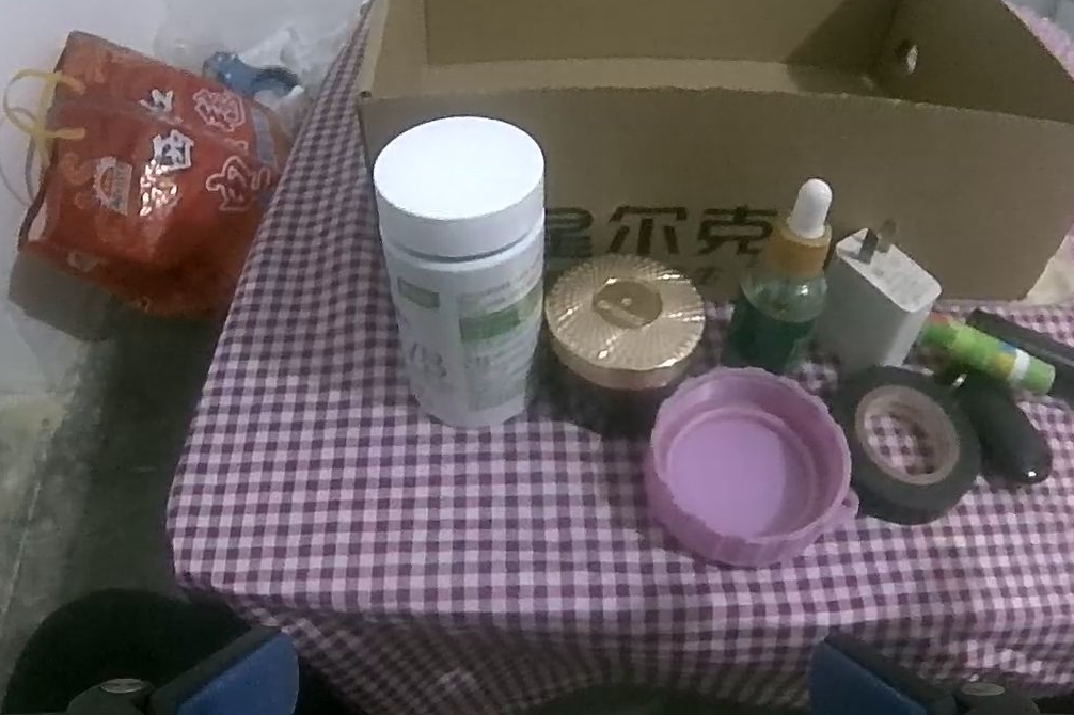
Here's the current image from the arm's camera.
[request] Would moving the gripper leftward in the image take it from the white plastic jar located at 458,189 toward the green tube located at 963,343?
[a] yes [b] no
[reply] b
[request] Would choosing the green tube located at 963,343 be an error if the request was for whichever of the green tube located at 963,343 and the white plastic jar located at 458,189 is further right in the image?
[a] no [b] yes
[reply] a
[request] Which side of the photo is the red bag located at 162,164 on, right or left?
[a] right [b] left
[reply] b
